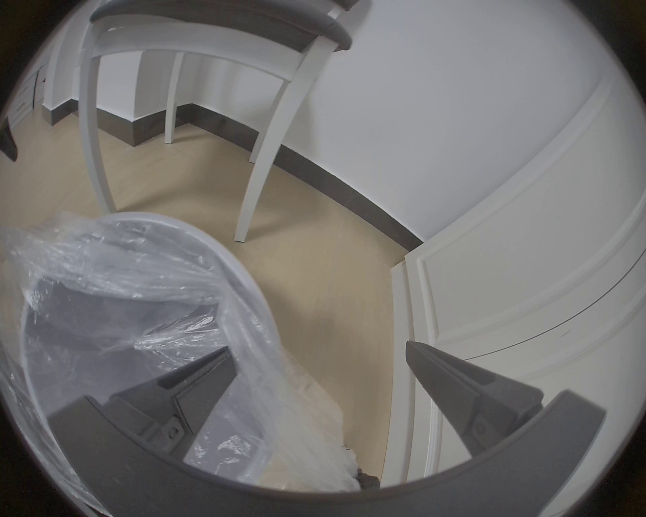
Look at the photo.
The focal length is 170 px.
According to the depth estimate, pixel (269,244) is 450 mm from the camera.
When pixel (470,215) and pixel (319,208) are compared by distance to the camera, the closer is pixel (470,215).
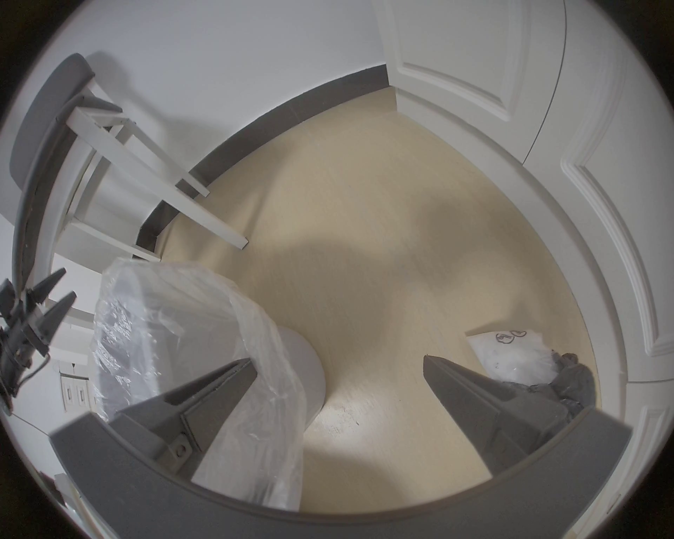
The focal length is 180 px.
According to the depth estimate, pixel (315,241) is 343 mm from the camera.
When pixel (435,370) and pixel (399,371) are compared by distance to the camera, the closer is pixel (435,370).
